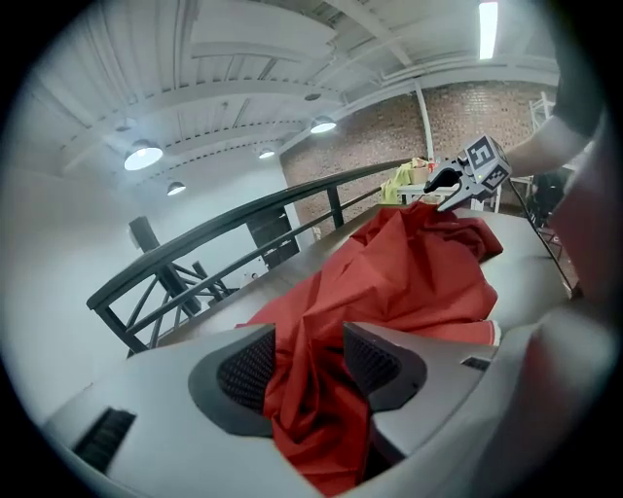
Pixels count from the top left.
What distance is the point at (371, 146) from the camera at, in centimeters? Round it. 307 centimeters
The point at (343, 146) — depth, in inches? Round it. 142 inches
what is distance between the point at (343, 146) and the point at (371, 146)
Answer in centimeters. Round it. 87 centimeters
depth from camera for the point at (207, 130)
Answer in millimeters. 2525 millimeters
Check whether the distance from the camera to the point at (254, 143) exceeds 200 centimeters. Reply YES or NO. YES
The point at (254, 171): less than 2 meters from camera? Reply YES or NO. NO
